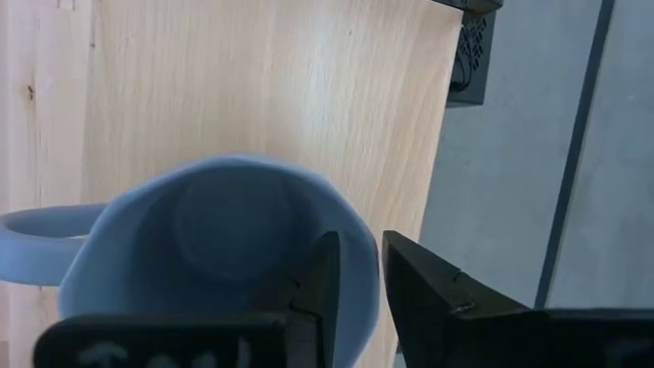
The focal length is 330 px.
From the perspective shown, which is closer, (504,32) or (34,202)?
(34,202)

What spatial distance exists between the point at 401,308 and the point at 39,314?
362 millimetres

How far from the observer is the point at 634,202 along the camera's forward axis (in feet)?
5.700

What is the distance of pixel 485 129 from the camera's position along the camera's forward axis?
4.593ft

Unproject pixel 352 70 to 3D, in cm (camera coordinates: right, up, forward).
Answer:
(1.4, 6.7, 19.1)

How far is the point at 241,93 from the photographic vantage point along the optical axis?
17.7 centimetres

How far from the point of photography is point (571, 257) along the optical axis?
167.6 centimetres

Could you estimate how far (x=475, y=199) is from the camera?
4.739 ft

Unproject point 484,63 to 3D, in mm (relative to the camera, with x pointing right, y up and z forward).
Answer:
(325, 254, 686)

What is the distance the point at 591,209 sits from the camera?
1660 millimetres

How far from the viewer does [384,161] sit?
0.207 m

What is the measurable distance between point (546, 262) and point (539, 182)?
417mm

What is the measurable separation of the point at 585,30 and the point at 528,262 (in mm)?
1085

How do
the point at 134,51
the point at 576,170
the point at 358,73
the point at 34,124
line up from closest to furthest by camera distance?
the point at 134,51 < the point at 358,73 < the point at 34,124 < the point at 576,170

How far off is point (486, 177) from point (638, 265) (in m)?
1.194

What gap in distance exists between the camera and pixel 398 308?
3.65 inches

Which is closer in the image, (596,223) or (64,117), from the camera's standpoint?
(64,117)
